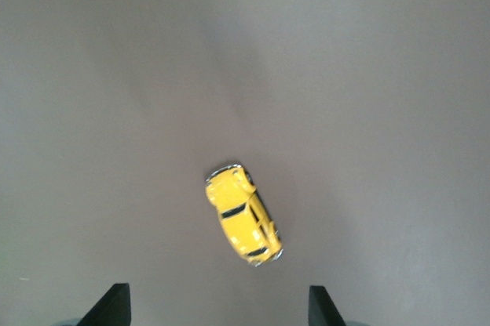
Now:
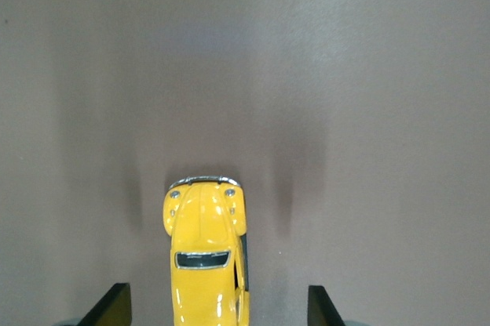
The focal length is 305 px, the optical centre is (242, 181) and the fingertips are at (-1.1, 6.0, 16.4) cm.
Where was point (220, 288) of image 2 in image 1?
[247, 223]
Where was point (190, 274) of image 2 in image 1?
[230, 221]
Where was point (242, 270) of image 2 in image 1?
[257, 211]
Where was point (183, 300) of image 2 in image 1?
[233, 235]
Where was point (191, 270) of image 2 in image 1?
[229, 218]
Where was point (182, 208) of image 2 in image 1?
[215, 189]
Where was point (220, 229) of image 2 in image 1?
[237, 193]
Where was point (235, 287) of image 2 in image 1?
[256, 220]
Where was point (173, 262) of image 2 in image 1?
[220, 218]
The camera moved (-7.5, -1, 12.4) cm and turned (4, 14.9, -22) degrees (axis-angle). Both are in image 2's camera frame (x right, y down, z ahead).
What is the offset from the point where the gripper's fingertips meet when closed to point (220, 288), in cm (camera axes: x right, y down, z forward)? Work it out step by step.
Match in image 1: (247, 223)
Lens distortion: small
With the camera's turn undone = (247, 223) rotated by (-4, -14.9, 22) degrees = (146, 230)
Parallax in x = 146 - 220 = -74 px
Pixels from centre = 146 - 242 = -96 px
Depth = (focal length * move right - pixels from centre * move ahead) / parallax = (305 * (-7.5) - (-96) * 12.4) / (-74) = (-2287.5 - (-1190.4)) / (-74) = -1097.1 / (-74) = 14.8 cm
Right of the camera = (x - centre x) * depth / focal length = (220 - 242) * 14.8 / 305 = -1.1 cm
Down from the camera = (y - centre y) * depth / focal length = (288 - 181) * 14.8 / 305 = 5.2 cm
Offset = (right, down, depth) - fingertips = (-1.1, 5.2, 14.8) - (-1.1, 6.0, 16.4) = (0.0, -0.8, -1.6) cm
Between the fingers? yes
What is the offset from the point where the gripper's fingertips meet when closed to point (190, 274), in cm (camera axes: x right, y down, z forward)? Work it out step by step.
Match in image 1: (230, 221)
Lens distortion: small
With the camera's turn undone = (230, 221) rotated by (-4, -14.9, 22) degrees = (130, 221)
Parallax in x = 130 - 190 = -60 px
Pixels from centre = 130 - 242 = -112 px
Depth = (focal length * move right - pixels from centre * move ahead) / parallax = (305 * (-7.5) - (-112) * 12.4) / (-60) = (-2287.5 - (-1388.8)) / (-60) = -898.7 / (-60) = 15.0 cm
Right of the camera = (x - centre x) * depth / focal length = (190 - 242) * 15.0 / 305 = -2.6 cm
Down from the camera = (y - centre y) * depth / focal length = (274 - 181) * 15.0 / 305 = 4.6 cm
Offset = (right, down, depth) - fingertips = (-2.6, 4.6, 15.0) - (-1.1, 6.0, 16.4) = (-1.5, -1.4, -1.4) cm
Between the fingers? maybe
